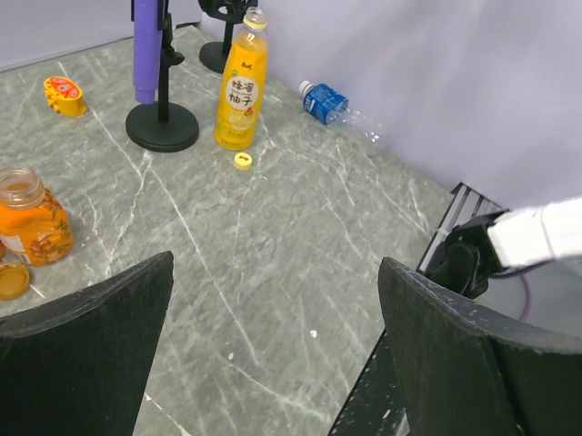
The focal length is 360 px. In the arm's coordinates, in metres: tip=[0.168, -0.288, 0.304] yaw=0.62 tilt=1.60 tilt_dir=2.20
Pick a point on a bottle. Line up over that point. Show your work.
Bottle: at (245, 70)
Spot straight below the gripper: (206, 416)
Gap right in the picture ≈ -0.030 m (measured parallel to the ground, though from here the point appears right of the landing spot)
Gap up in the picture ≈ 0.401 m
Picture right, in the arm's axes = (cos(yaw), sin(yaw)) = (cos(0.62), sin(0.62)) = (0.814, 0.581)
Picture up, in the arm's axes = (-sin(yaw), cos(yaw)) = (-0.581, 0.814)
Move = gap right × picture right + gap up × picture up = -0.030 × (0.814, 0.581) + 0.401 × (-0.581, 0.814) = (-0.257, 0.309) m
Target = tip + move = (0.168, -0.288) + (-0.257, 0.309) = (-0.089, 0.021) m
Distance to move = √((-0.257)² + 0.309²) = 0.402 m
Lined up already (within 0.02 m)? 0.402 ≥ 0.02, so no
